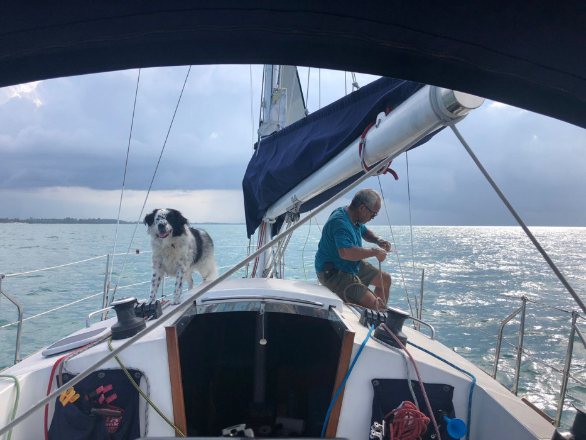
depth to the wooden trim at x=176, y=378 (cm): 190
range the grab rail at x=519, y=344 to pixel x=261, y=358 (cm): 169
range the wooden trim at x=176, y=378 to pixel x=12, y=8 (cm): 164
